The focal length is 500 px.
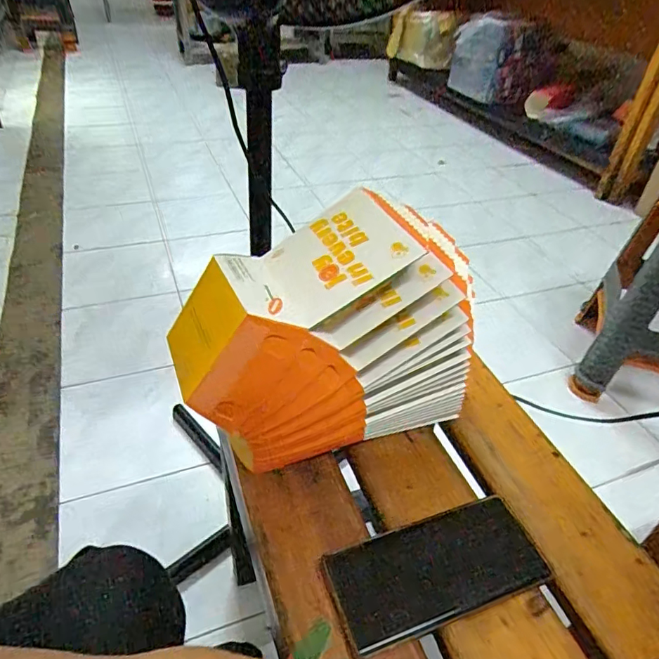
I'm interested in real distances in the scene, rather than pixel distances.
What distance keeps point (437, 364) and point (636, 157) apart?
2307mm

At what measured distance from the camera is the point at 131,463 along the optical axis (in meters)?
1.140

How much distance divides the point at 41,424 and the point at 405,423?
92.8 cm

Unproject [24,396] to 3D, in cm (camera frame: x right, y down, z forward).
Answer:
(-68.0, 15.0, 112.3)

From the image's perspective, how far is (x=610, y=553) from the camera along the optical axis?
41.7 centimetres

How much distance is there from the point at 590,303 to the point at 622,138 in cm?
116.8

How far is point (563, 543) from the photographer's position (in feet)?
1.378

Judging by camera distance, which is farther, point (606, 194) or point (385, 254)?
point (606, 194)

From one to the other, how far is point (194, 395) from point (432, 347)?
0.205 metres

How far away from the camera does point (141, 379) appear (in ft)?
3.966

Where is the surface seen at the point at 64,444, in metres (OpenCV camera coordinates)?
(-0.591, 0.256, 1.119)

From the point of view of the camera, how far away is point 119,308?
4.550 ft

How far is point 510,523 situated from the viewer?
41.6 cm

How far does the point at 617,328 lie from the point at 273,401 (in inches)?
40.79

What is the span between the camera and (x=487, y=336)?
1.732 m

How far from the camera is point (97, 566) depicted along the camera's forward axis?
1.175ft

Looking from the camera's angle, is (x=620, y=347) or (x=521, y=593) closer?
(x=521, y=593)

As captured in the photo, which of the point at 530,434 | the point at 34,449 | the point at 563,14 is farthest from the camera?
the point at 563,14

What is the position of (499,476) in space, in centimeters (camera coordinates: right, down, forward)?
(15.8, 13.7, 46.7)

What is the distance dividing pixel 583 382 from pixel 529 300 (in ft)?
1.621

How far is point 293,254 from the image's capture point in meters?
0.432

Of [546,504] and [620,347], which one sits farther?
[620,347]

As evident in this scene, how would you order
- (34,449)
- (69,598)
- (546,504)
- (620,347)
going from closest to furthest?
1. (69,598)
2. (546,504)
3. (34,449)
4. (620,347)
